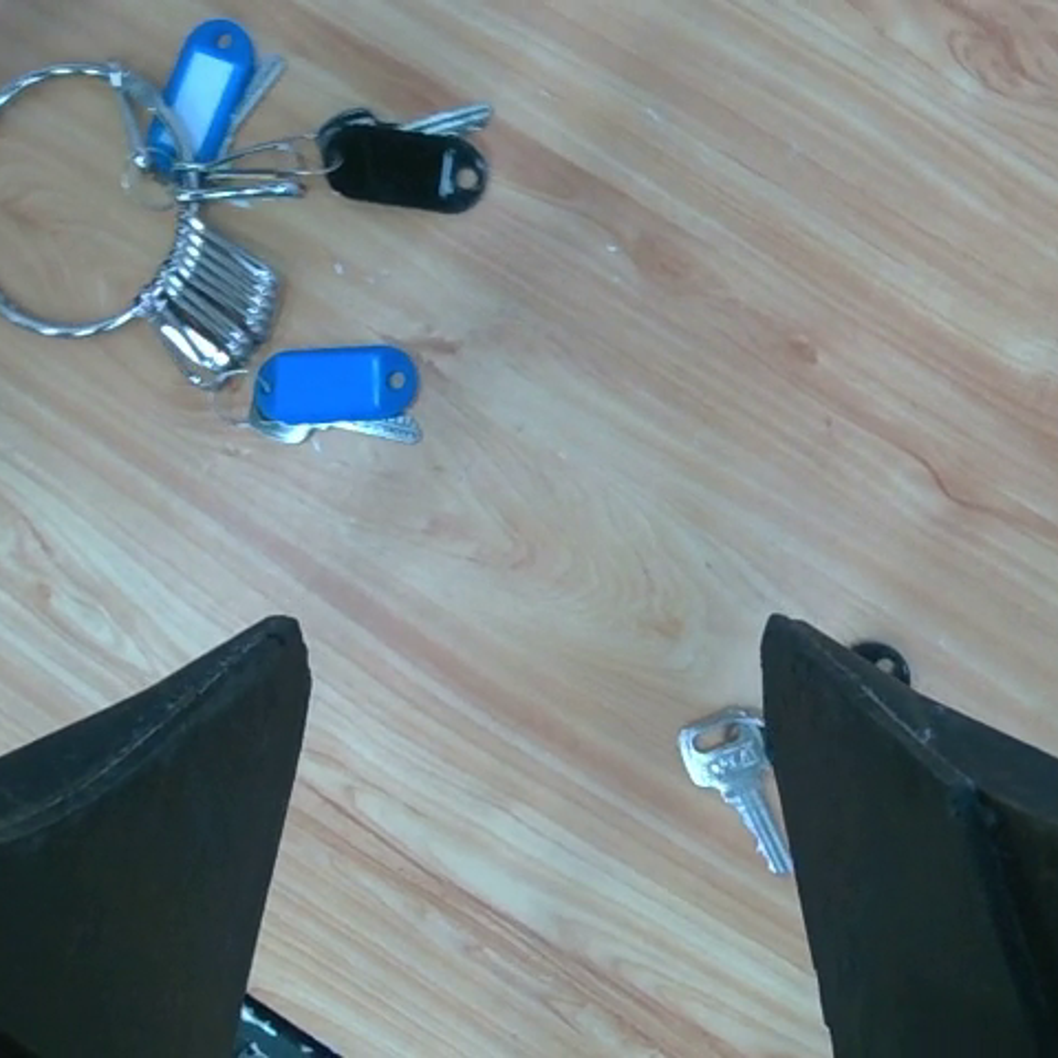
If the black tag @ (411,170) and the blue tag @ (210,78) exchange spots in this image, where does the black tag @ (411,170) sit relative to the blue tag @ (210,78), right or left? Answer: left
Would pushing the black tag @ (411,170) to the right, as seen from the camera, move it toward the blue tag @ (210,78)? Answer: no
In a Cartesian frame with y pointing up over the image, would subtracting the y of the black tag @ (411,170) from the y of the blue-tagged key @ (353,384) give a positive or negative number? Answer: negative
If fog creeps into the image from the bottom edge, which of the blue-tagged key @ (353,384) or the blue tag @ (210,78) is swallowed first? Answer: the blue-tagged key
